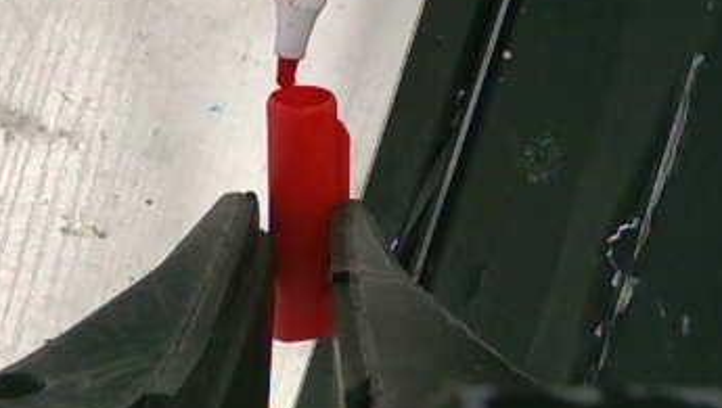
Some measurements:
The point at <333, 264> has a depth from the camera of 11.6cm.
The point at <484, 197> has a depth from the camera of 29.1cm.
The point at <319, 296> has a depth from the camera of 14.8cm.
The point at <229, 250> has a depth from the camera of 11.4cm.
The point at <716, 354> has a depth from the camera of 30.6cm.
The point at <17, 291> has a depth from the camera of 26.8cm.
